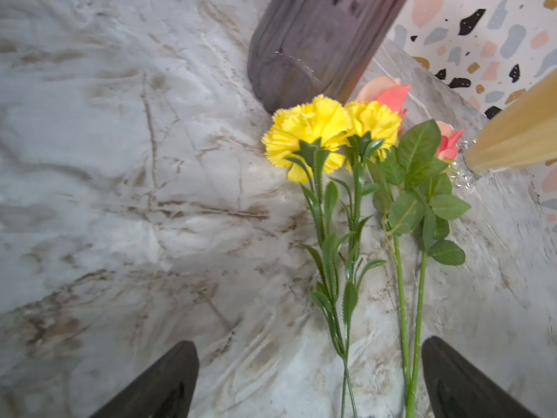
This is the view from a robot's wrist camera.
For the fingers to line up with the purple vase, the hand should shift 0.6 cm to the right.
